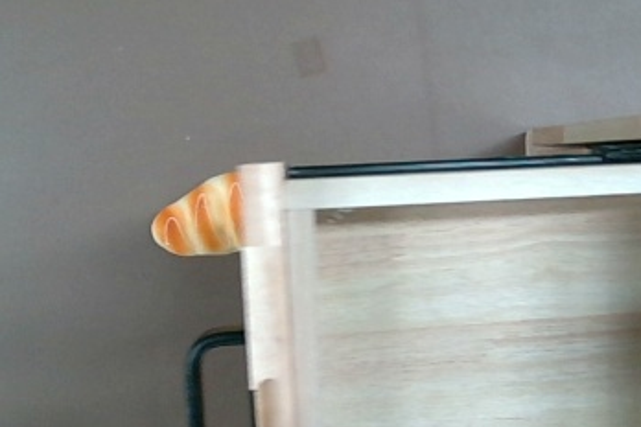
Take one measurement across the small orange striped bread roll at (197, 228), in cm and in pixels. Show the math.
True span ≈ 5.2 cm
Endpoints: (195, 189), (199, 255)
Apparent span = √((199 − 195)² + (255 − 189)²) = 66 px
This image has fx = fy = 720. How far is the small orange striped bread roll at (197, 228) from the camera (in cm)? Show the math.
Depth = focal length × true span ÷ apparent span = 720 × 5.2 ÷ 66 = 56.7 cm
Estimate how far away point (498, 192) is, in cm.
32.1
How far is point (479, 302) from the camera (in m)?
0.387
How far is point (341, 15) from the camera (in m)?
0.580
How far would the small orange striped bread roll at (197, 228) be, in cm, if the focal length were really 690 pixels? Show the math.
Depth = focal length × true span ÷ apparent span = 690 × 5.2 ÷ 66 = 54.4 cm
